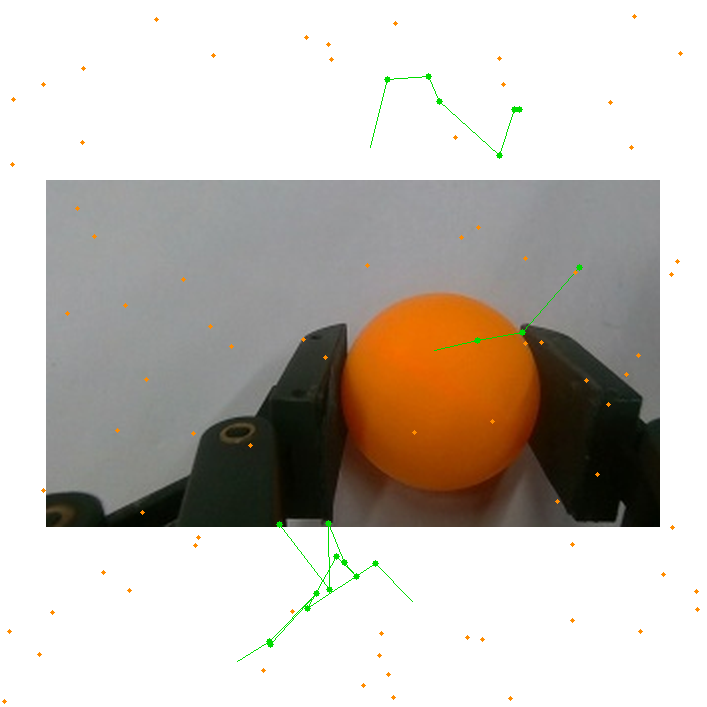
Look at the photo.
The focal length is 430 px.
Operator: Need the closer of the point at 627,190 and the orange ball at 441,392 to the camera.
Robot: orange ball at 441,392
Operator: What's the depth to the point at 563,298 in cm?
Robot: 12.4
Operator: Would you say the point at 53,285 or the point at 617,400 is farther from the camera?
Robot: point at 53,285
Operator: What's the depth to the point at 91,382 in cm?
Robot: 11.5
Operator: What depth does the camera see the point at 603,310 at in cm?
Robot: 12.1
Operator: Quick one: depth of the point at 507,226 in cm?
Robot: 13.9
